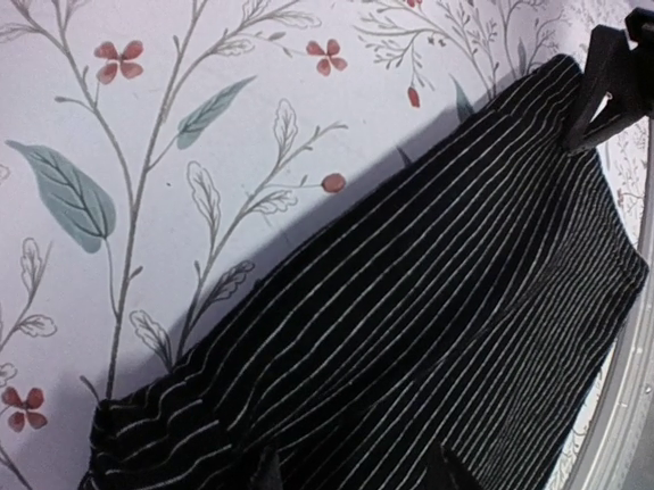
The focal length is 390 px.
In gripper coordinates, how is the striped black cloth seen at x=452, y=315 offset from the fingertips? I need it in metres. right: 0.032m; up: 0.020m; forward: 0.042m
